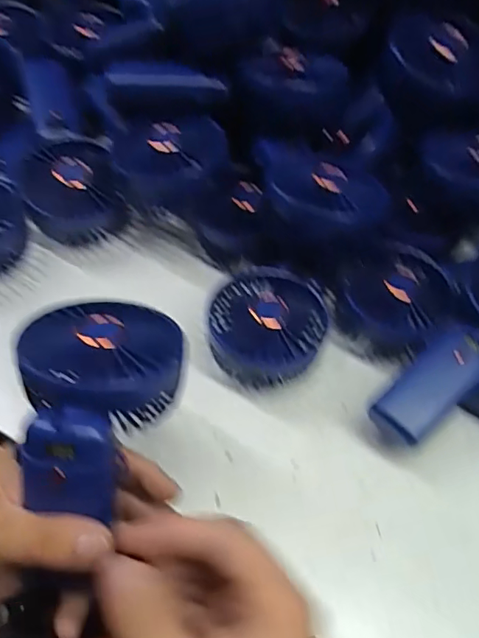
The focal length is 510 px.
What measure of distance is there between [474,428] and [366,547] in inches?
4.72

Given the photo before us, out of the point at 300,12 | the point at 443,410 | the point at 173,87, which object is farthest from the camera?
the point at 300,12

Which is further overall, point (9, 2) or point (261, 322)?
point (9, 2)

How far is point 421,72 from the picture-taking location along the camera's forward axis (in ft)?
1.469

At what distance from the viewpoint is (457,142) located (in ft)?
1.393

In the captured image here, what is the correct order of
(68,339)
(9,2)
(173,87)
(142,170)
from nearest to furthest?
(68,339) → (142,170) → (173,87) → (9,2)

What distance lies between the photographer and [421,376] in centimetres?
34.0

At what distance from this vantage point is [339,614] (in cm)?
28.3

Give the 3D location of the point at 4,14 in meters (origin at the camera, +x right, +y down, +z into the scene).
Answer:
(-0.240, -0.301, 0.601)

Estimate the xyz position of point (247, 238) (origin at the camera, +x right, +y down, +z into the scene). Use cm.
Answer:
(0.7, -5.8, 42.0)

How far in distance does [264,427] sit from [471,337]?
154 mm

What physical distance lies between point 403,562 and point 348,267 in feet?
0.755

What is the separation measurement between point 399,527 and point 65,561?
0.215 m

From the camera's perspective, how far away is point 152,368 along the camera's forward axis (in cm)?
25.7

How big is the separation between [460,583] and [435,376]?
0.135m

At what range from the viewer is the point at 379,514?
32.3 centimetres

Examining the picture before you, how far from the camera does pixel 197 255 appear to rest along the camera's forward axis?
0.463 m

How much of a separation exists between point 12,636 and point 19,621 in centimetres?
1.4

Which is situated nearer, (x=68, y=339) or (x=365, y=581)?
(x=68, y=339)

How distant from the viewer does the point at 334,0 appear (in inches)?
18.59

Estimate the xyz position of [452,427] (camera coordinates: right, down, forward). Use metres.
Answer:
(0.154, 0.080, 0.357)

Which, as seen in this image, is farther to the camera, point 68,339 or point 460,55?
point 460,55

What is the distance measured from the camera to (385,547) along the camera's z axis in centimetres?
31.0
